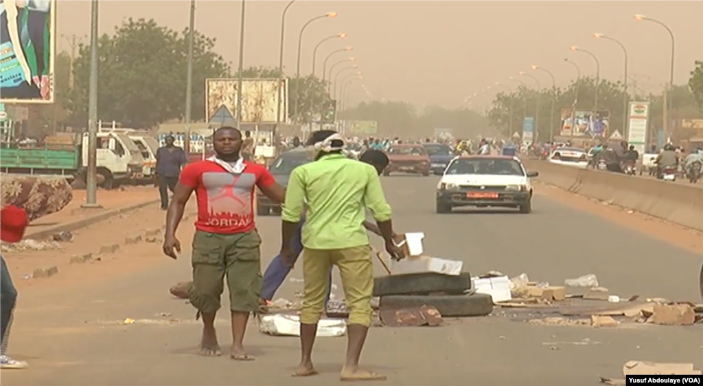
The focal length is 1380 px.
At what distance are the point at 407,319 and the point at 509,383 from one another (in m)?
3.12

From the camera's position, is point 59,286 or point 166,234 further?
point 59,286

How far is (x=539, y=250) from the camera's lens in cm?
2145

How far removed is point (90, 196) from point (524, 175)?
9983 millimetres

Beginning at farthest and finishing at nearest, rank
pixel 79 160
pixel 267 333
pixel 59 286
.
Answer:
1. pixel 79 160
2. pixel 59 286
3. pixel 267 333

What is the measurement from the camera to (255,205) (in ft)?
106

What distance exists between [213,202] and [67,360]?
1637mm

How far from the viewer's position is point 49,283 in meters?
16.7

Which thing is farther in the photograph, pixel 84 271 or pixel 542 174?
pixel 542 174

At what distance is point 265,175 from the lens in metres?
10.3

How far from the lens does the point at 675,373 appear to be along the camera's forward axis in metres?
8.66

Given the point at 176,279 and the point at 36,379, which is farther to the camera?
the point at 176,279

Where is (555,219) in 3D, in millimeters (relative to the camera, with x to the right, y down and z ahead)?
(4510, 584, 30516)

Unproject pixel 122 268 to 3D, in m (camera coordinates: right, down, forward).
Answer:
(-3.13, 1.03, 18.89)

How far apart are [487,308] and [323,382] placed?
3891mm

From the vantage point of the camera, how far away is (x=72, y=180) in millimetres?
41219

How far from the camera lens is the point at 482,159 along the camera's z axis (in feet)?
107

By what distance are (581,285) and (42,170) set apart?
2825cm

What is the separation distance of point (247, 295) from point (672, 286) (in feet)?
24.3

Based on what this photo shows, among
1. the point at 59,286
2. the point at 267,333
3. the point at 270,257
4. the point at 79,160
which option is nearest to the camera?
the point at 267,333

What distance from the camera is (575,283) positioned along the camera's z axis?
1596 centimetres

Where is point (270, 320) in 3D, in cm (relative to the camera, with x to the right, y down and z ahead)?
(-70, 110, 1190)

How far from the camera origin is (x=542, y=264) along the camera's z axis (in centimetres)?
1894
